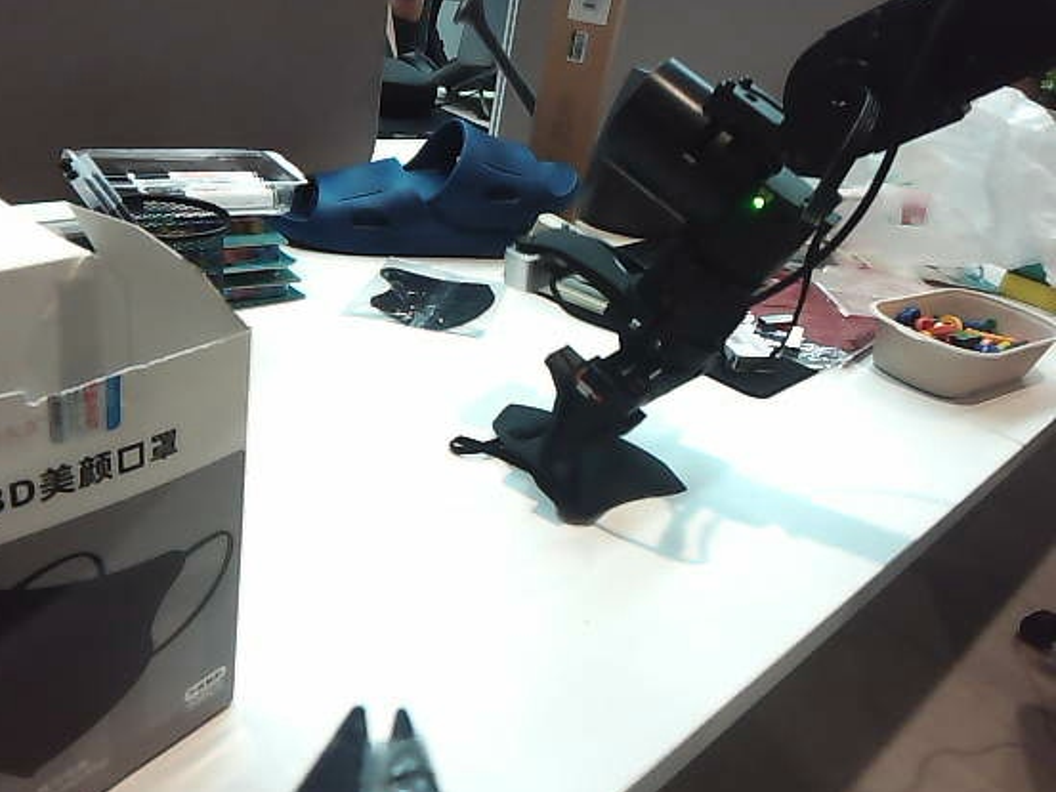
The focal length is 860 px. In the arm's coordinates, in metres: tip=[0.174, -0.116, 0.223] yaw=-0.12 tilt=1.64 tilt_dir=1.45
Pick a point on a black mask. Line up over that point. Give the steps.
Black mask: pixel (31, 666)
Spot straight below the gripper: below the image
Gap right in the image ≈ -0.111 m
Gap up in the image ≈ 0.129 m
Image right, in the arm's axes = (cos(yaw), sin(yaw)) = (cos(-0.12), sin(-0.12)) = (0.993, -0.120)
Image up, in the arm's axes = (-sin(yaw), cos(yaw)) = (0.120, 0.993)
Move = gap right × image right + gap up × image up = -0.111 × (0.993, -0.120) + 0.129 × (0.120, 0.993) = (-0.095, 0.141) m
New position = tip + move = (0.174, -0.116) + (-0.095, 0.141) = (0.079, 0.025) m
Length of the move = √((-0.095)² + 0.141²) = 0.170 m
Lined up already (within 0.02 m)? 0.170 ≥ 0.02, so no
